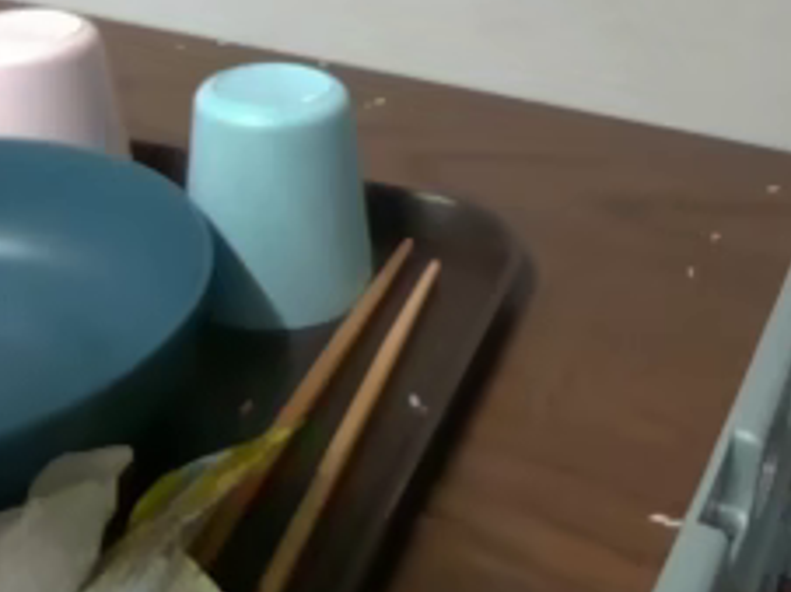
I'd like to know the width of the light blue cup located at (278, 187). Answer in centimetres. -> approx. 5.8 centimetres
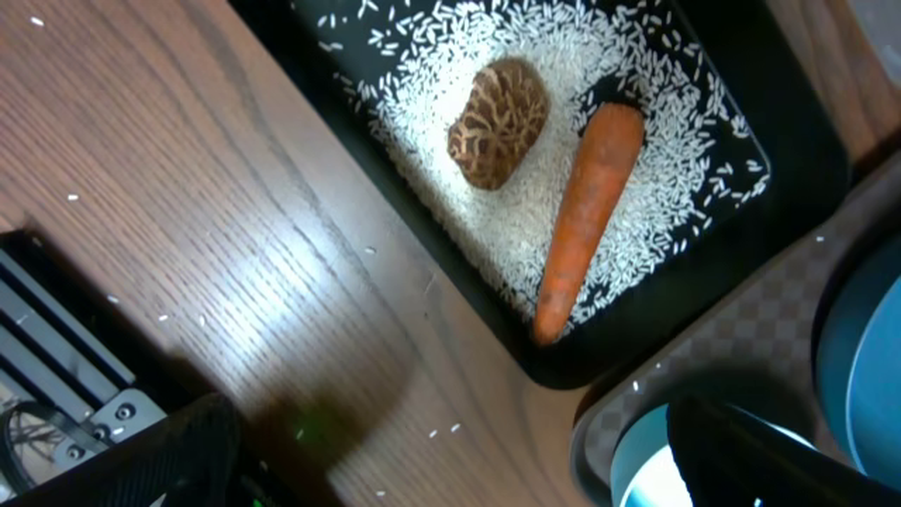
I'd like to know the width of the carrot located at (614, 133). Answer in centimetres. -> approx. 2.4 centimetres
